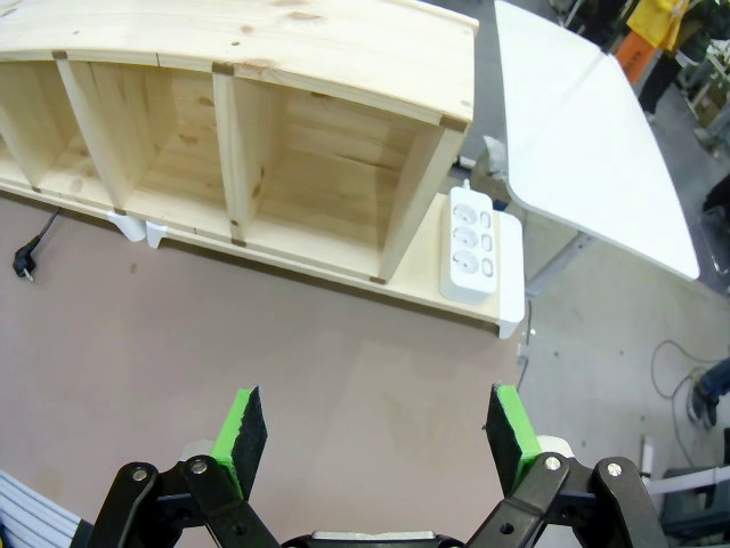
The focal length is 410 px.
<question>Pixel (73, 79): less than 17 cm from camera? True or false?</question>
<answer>False.</answer>
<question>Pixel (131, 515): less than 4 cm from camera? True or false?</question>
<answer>False.</answer>
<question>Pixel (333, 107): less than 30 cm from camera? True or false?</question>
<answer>False.</answer>
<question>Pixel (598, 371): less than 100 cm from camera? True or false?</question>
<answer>False.</answer>
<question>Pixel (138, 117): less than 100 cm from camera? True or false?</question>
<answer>True.</answer>
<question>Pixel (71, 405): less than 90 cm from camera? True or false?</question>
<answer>True.</answer>
